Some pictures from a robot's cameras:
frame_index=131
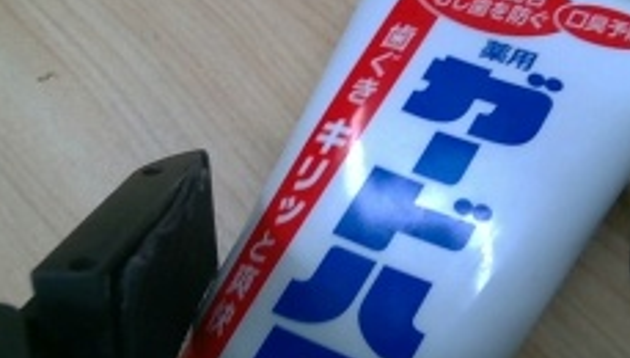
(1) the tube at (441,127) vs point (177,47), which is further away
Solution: point (177,47)
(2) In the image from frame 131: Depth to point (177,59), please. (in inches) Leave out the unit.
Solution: 5.0
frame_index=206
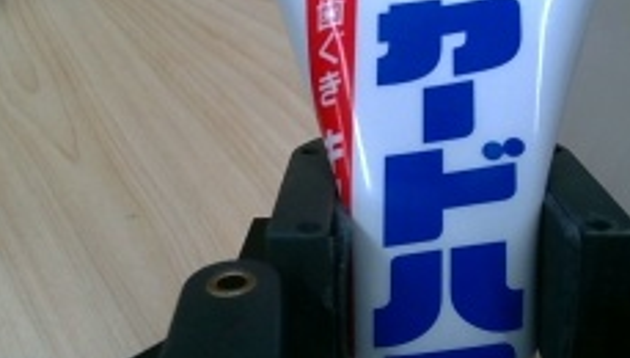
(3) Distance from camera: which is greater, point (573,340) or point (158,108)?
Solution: point (158,108)
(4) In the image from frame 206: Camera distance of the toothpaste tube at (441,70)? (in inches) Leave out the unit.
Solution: 2.9
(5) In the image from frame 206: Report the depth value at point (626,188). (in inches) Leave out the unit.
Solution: 7.2
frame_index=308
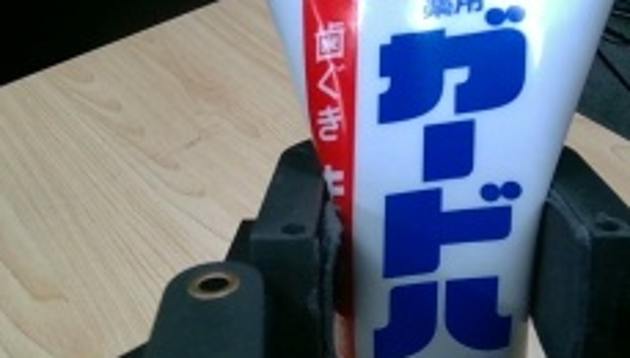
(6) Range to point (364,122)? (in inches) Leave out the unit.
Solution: 3.0
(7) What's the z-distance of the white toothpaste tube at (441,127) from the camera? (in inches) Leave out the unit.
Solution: 3.0
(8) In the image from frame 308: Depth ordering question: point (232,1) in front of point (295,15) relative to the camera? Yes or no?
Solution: no
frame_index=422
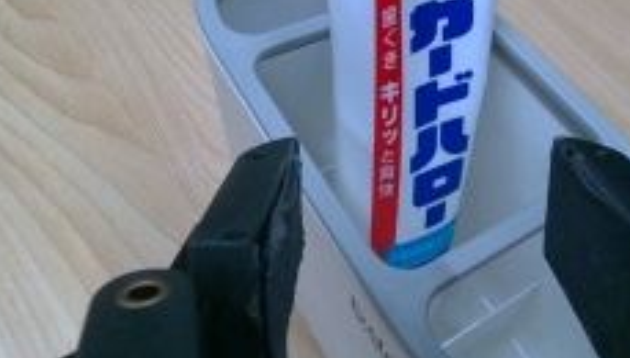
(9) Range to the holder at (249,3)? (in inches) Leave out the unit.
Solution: 7.0
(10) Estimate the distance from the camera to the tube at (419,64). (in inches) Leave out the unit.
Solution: 5.7
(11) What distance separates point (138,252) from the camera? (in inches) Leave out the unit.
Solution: 10.0
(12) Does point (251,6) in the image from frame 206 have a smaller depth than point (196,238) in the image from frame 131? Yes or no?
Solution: no
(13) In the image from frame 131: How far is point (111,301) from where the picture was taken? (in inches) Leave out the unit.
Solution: 2.6
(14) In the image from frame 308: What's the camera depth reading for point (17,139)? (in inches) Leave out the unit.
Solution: 17.2
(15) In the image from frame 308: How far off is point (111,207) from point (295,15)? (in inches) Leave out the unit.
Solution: 13.2
